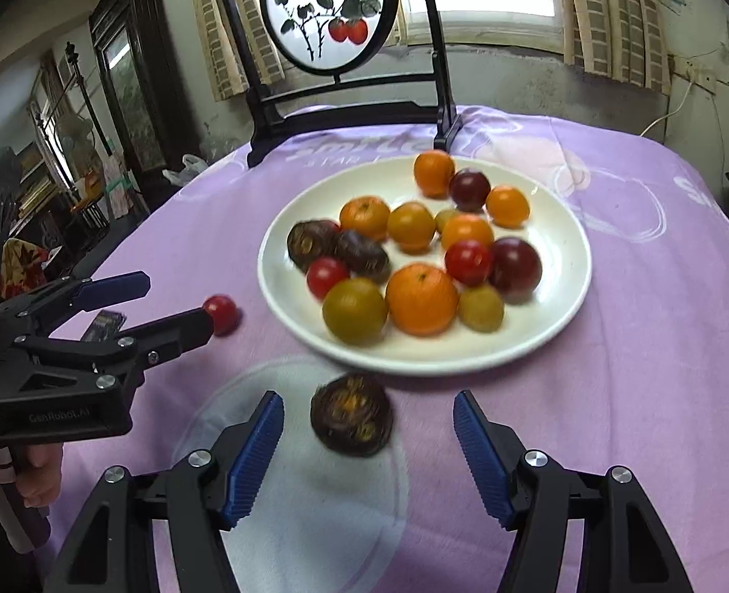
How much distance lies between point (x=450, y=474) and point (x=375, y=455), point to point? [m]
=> 0.041
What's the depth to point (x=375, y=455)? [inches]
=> 6.0
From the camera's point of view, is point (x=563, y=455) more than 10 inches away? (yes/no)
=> no
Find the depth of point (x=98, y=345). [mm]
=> 87
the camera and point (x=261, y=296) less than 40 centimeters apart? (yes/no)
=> yes
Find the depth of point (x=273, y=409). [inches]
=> 4.2
